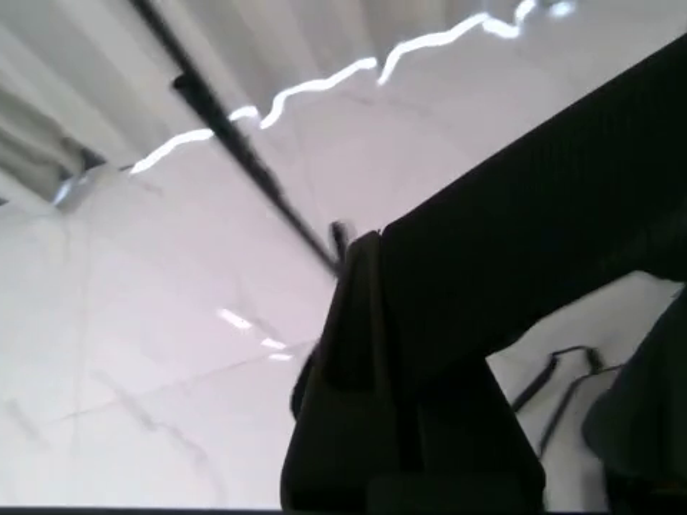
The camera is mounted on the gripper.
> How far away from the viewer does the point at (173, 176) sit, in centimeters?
The camera is 155.2 centimeters from the point at (173, 176).
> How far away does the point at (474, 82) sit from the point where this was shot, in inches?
That's 53.8 inches.
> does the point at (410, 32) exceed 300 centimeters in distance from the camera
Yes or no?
no
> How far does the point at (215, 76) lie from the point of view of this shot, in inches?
It's 54.9 inches away.
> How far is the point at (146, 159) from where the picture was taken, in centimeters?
About 159.6 centimeters from the camera.
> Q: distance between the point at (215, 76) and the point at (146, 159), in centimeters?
About 41.1 centimeters, straight-line.
